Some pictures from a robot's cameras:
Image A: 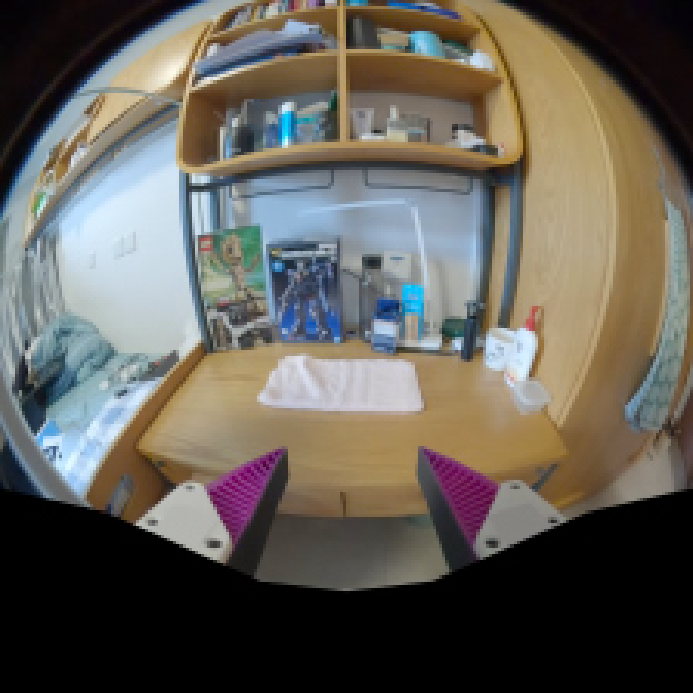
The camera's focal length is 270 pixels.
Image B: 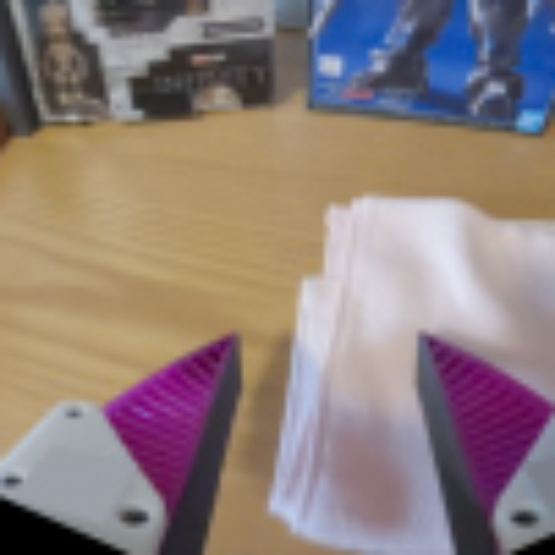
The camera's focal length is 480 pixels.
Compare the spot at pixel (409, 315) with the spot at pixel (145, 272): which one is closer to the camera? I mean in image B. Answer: the spot at pixel (409, 315)
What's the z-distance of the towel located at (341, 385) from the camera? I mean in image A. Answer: 60.9 cm
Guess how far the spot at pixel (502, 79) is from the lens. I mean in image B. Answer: 29.3 cm
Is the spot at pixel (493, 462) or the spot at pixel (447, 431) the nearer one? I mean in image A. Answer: the spot at pixel (493, 462)
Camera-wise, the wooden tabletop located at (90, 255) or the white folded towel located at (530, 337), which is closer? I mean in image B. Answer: the white folded towel
